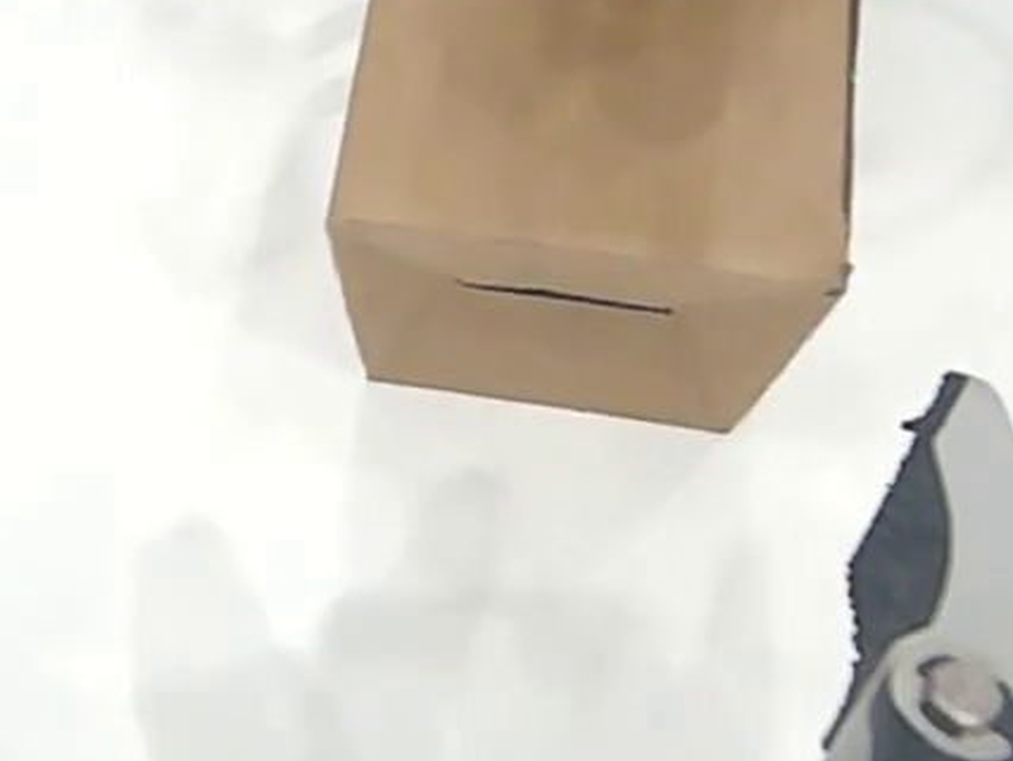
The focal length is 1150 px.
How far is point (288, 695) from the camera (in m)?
0.233
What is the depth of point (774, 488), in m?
0.242
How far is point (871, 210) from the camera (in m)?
0.263
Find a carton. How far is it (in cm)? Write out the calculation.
Position in the image: (598, 127)
Opposite edges: (358, 61), (852, 117)
Size in the image = √((852 − 358)² + (117 − 61)²) = 497 px
Real size ≈ 8.0 cm
Distance = focal length × real size ÷ size in the image = 1150 × 8.0 ÷ 497 = 18.5 cm
